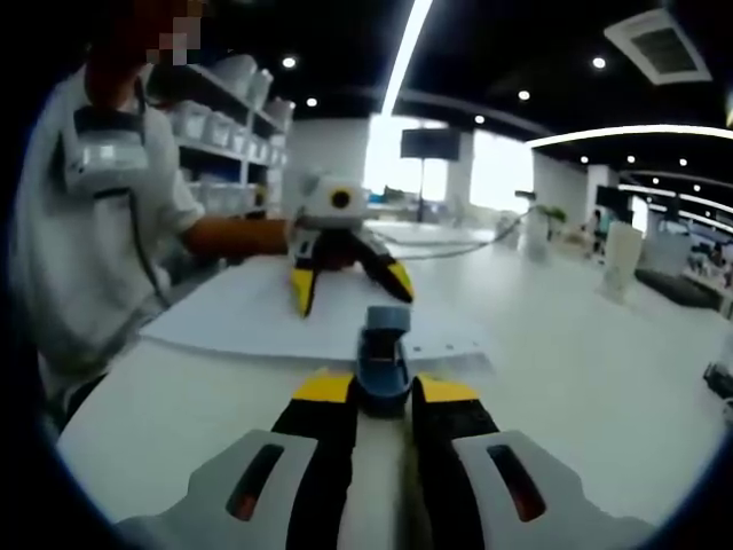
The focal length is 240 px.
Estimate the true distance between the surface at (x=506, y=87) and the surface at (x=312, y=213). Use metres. 4.21 meters.
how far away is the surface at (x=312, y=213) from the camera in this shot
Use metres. 0.28 meters.
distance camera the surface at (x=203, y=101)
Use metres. 1.32 meters.
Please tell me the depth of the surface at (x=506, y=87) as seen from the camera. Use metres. 2.69 meters.
